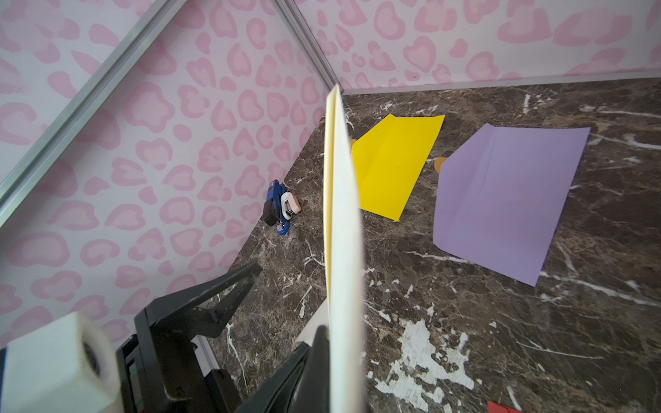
- sensor-to-spot at x=579, y=157 distance: 31 centimeters.
- nearer item, the spot at x=588, y=345 vs the spot at x=128, y=299: The spot at x=588, y=345.
- the spot at x=579, y=157–the spot at x=533, y=263 distance: 15 centimeters.
- depth difference (the spot at x=259, y=117 farther than the spot at x=533, y=263): 33 centimeters.
- the spot at x=258, y=349 camera depth: 45 centimeters.
- camera range to the spot at x=138, y=339: 16 centimeters.
